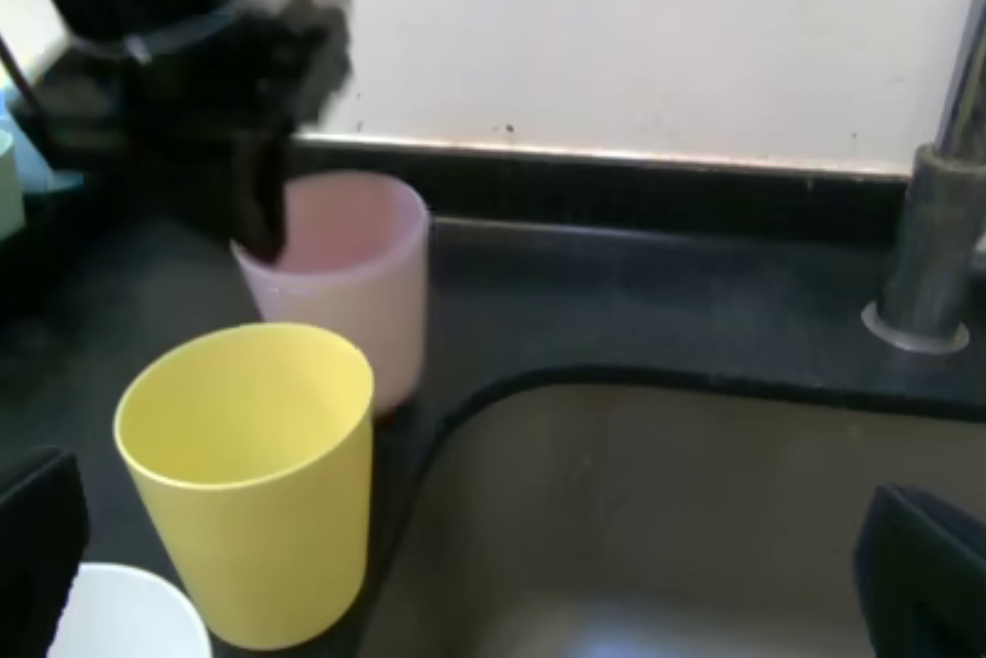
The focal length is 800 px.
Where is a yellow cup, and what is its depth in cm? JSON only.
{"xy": [243, 414], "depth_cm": 28.0}
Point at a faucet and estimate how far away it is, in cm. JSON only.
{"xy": [960, 236], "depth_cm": 35.9}
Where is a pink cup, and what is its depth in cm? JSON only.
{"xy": [341, 284], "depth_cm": 30.6}
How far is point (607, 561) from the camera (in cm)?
28.1
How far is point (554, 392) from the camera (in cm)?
36.4
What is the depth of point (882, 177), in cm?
46.6
